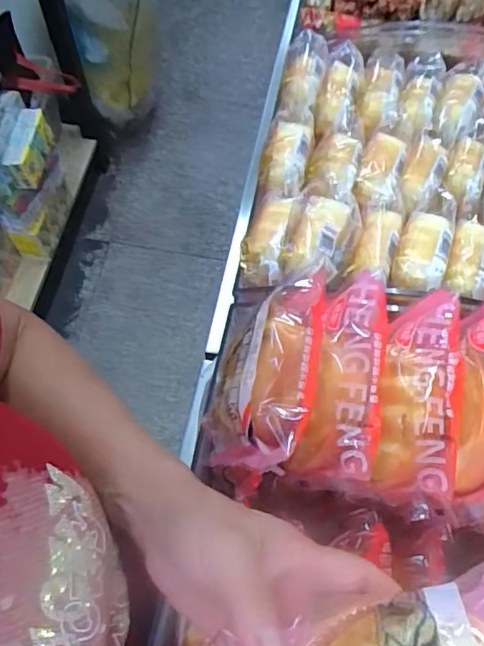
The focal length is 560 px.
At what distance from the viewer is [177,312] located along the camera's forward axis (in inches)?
58.48

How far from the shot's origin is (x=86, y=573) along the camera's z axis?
26.2 cm

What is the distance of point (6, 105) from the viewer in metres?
1.21

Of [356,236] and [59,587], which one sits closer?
[59,587]

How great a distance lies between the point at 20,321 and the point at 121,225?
4.124 ft

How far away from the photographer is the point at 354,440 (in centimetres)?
32.3

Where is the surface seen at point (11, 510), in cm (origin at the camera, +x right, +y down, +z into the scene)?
(-10.3, 8.5, 24.2)

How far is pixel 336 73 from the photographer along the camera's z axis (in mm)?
559

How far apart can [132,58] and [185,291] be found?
24.88 inches

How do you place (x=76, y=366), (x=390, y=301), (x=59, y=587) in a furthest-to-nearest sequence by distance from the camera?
(x=390, y=301) > (x=76, y=366) > (x=59, y=587)

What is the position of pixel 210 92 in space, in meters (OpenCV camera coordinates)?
(-0.108, -0.734, 1.855)

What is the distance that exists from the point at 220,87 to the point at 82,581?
1.82m

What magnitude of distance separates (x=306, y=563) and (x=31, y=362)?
0.735 feet

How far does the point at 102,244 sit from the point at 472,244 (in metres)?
1.27

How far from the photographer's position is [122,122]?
1.68 meters

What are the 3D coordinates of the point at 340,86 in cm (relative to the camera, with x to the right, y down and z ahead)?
(9.2, -22.2, 54.9)

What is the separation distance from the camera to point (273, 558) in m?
0.27

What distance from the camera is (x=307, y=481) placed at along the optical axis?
1.254ft

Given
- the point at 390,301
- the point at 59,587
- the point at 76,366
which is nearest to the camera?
the point at 59,587

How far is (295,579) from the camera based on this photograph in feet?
0.89

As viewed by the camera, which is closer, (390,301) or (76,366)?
(76,366)

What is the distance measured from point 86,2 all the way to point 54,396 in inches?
52.33
